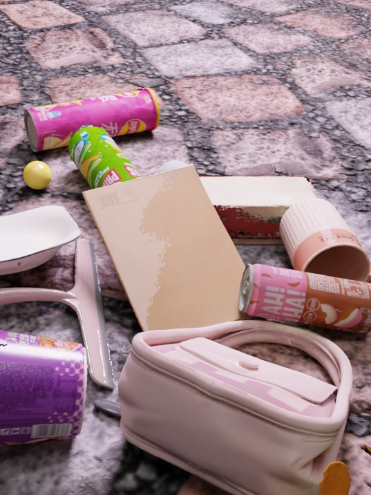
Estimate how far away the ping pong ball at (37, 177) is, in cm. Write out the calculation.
Opposite edges: (22, 175), (52, 175)
Real size parallel to the image plane: about 4.3 cm
Size in pixels = 52 - 22 = 30 px
Focal length: about 630 px
Distance from the camera = focal length * real size / size in pixels = 630 * 4.3 / 30 = 90.3 cm
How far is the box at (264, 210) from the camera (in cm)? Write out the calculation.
Opposite edges: (207, 194), (316, 195)
Real size parallel to the image plane: about 14.5 cm
Size in pixels = sqrt((316 - 207)^2 + (195 - 194)^2) = 109 px
Distance from the camera = focal length * real size / size in pixels = 630 * 14.5 / 109 = 83.8 cm
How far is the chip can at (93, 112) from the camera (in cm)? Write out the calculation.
Opposite edges: (25, 130), (159, 107)
Real size parallel to the image plane: about 21.9 cm
Size in pixels = sqrt((159 - 25)^2 + (130 - 107)^2) = 136 px
Distance from the camera = focal length * real size / size in pixels = 630 * 21.9 / 136 = 101.4 cm
